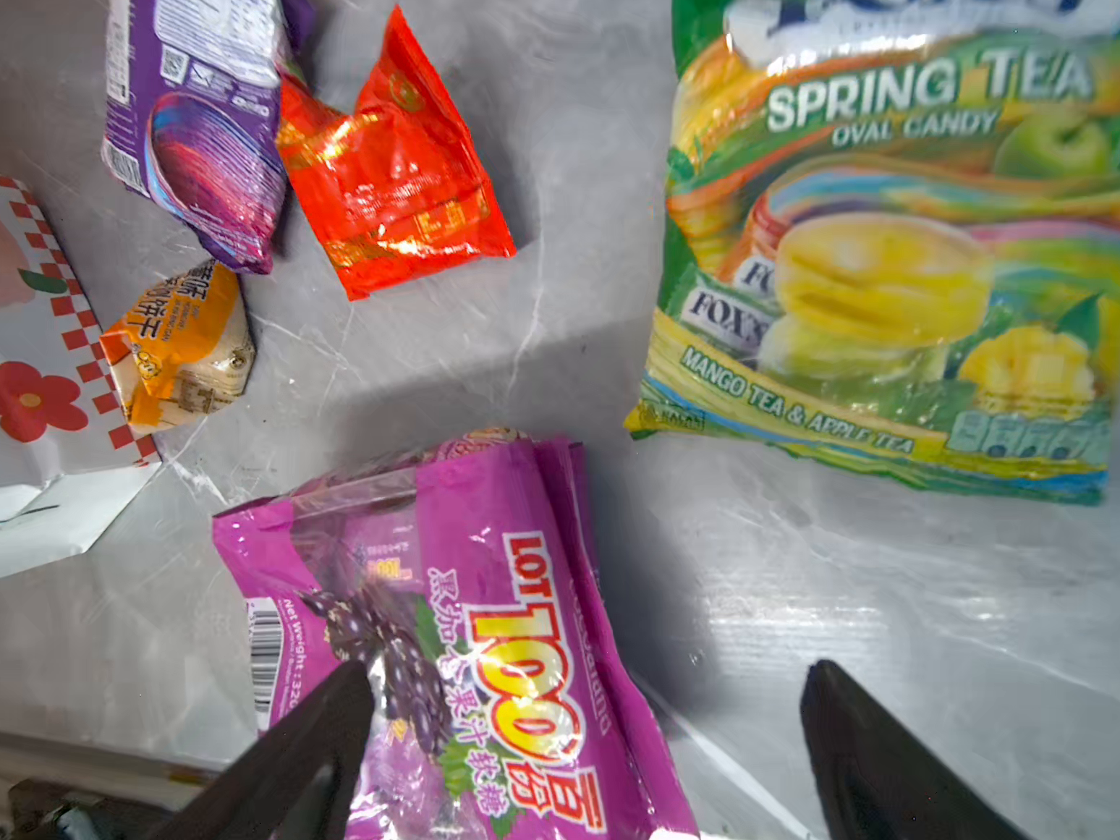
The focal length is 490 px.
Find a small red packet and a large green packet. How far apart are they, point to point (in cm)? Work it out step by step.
Small red packet: at (396, 194), depth ~ 18.6 cm
Large green packet: at (922, 142), depth ~ 12.4 cm
Gap across the image ~ 15.9 cm
Depth gap = 18.6 - 12.4 = 6.2 cm
Total distance = sqrt(gap across the image**2 + depth gap**2) = sqrt(15.9**2 + 6.2**2) = 17.1 cm
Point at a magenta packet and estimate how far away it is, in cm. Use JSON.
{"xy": [420, 568], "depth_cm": 14.9}
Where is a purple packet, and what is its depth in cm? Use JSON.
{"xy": [203, 46], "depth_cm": 21.1}
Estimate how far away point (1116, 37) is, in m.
0.116
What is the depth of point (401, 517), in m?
0.154
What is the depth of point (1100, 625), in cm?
14.3
